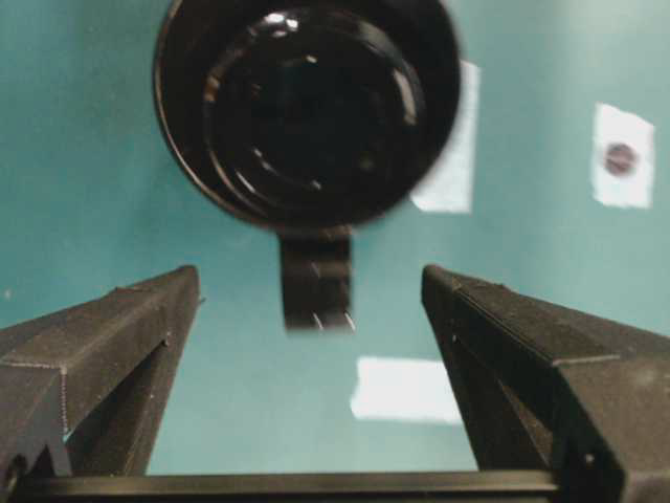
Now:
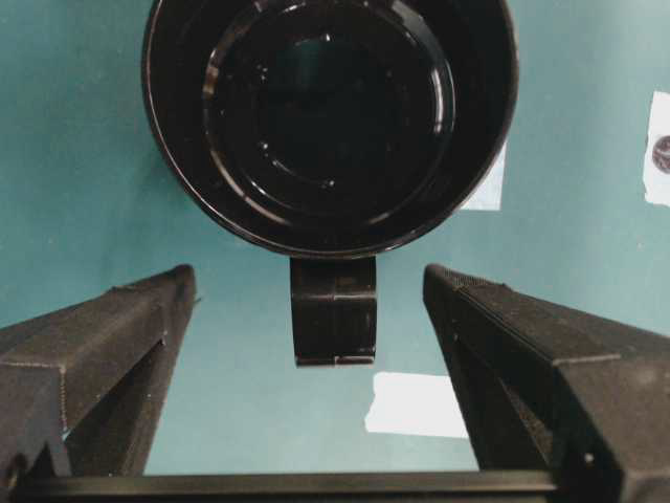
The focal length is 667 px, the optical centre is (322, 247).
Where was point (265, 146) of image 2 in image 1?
[258, 153]
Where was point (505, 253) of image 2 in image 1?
[474, 249]
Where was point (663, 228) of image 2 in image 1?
[615, 226]
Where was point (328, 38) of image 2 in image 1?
[311, 59]
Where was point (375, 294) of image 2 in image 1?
[352, 271]
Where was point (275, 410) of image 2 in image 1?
[269, 395]
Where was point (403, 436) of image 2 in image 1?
[386, 417]
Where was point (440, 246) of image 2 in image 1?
[416, 244]
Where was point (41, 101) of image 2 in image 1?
[59, 118]
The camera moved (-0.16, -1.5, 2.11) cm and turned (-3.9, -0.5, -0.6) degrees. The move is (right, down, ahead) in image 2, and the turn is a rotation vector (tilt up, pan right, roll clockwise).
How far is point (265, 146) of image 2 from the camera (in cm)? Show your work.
Match in image 1: (258, 153)
Lens distortion: small
With the camera's turn undone = (258, 153) rotated by (3.9, 0.5, 0.6) degrees = (264, 106)
Parallax in y = 106 - 146 = -40 px
Pixels from centre = 106 - 247 = -141 px
Depth = (focal length * move down - pixels from centre * move ahead) / parallax = (667 * (-1.5) - (-141) * 2.11) / (-40) = (-1000.5 - (-297.51)) / (-40) = -702.99 / (-40) = 17.6 cm
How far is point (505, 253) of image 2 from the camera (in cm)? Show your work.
Match in image 1: (474, 249)
Lens distortion: small
With the camera's turn undone = (474, 249) rotated by (3.9, 0.5, 0.6) degrees = (481, 205)
Parallax in y = 205 - 253 = -48 px
Pixels from centre = 205 - 247 = -42 px
Depth = (focal length * move down - pixels from centre * move ahead) / parallax = (667 * (-1.5) - (-42) * 2.11) / (-48) = (-1000.5 - (-88.62)) / (-48) = -911.88 / (-48) = 19.0 cm
